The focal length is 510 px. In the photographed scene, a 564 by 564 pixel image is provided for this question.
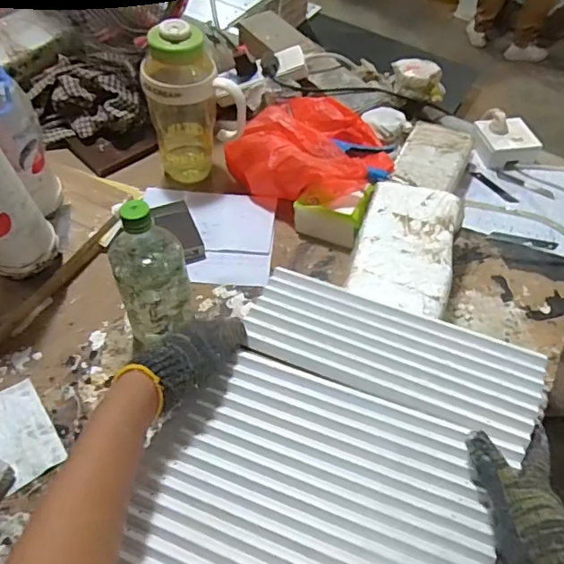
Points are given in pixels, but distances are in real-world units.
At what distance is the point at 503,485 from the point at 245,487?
0.685ft

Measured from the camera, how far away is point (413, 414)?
0.48 m

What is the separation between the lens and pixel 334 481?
17.67 inches

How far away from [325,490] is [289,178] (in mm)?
449

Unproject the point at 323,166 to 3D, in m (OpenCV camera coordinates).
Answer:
(0.058, -0.162, 0.719)

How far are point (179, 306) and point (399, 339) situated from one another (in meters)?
0.26

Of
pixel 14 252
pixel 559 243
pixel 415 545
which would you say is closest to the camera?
pixel 415 545

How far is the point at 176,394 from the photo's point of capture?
0.44m

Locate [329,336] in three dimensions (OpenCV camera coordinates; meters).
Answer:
(0.049, 0.057, 0.542)

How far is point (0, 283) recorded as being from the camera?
0.65m

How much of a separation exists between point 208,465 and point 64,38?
2.626 ft

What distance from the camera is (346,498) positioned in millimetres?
439

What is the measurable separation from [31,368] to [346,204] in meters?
0.46

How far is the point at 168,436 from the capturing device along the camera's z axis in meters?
0.46

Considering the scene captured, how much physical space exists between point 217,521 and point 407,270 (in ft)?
1.11

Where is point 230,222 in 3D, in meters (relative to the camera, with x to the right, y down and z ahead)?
(-0.079, -0.091, 0.788)

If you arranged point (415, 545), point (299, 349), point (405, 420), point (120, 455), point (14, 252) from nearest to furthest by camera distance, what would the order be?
point (120, 455), point (415, 545), point (405, 420), point (299, 349), point (14, 252)

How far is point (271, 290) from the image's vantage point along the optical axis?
575mm

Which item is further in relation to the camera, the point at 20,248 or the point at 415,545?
the point at 20,248

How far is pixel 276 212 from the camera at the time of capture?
79.9cm

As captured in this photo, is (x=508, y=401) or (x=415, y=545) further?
(x=508, y=401)

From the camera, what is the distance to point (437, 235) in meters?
0.64
